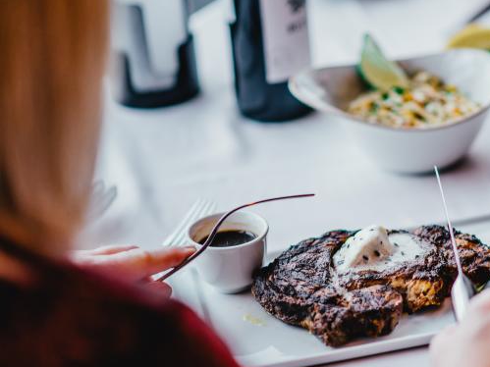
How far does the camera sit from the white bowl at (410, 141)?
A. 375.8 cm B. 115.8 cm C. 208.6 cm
B. 115.8 cm
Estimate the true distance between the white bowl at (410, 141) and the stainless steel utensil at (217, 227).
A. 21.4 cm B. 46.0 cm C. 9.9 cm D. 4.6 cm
A. 21.4 cm
